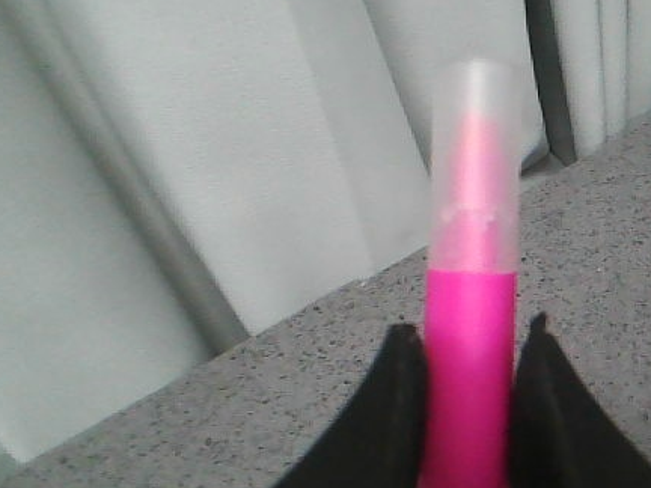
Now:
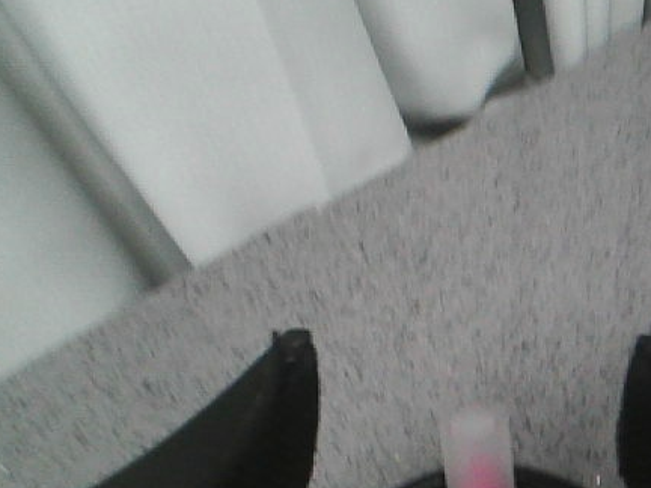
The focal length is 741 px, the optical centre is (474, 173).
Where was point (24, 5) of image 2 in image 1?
[128, 110]
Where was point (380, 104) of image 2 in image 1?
[419, 188]
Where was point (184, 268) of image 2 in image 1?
[243, 337]
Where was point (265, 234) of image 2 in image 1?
[315, 305]
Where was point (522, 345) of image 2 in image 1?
hidden
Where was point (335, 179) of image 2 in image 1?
[377, 256]
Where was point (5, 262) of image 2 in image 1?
[93, 329]
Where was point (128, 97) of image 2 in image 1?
[207, 185]
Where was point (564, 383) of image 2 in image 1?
hidden
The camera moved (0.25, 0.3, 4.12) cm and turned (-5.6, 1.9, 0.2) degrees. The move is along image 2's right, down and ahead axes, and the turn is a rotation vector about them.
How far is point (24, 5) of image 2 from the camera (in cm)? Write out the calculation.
Match in image 1: (128, 110)
Lens distortion: small
Corrected for the turn = (128, 110) rotated by (5.6, -1.9, -0.2) degrees = (92, 36)
Parallax in x = 92 - 24 = 68 px
Pixels from centre = 92 - 474 = -382 px
Depth = (focal length · move right - pixels from centre · move ahead) / parallax = (741 · 0.25 - (-382) · 4.12) / 68 = (185.25 - (-1573.84)) / 68 = 1759.09 / 68 = 25.9 cm
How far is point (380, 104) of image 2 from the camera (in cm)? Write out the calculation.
Match in image 1: (419, 188)
Lens distortion: small
Corrected for the turn = (419, 188) rotated by (5.6, -1.9, -0.2) degrees = (394, 116)
Parallax in x = 394 - 380 = 14 px
Pixels from centre = 394 - 474 = -80 px
Depth = (focal length · move right - pixels from centre · move ahead) / parallax = (741 · 0.25 - (-80) · 4.12) / 14 = (185.25 - (-329.6)) / 14 = 514.85 / 14 = 36.8 cm
